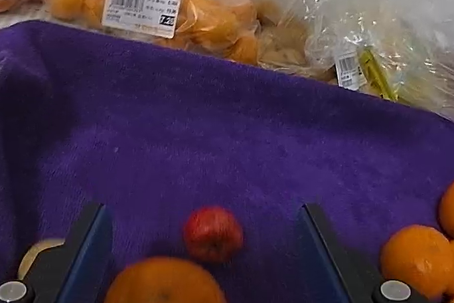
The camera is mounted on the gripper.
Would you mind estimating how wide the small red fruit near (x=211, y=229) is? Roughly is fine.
Something like 1 in.
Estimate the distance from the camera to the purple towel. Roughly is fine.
Estimated at 9 in.
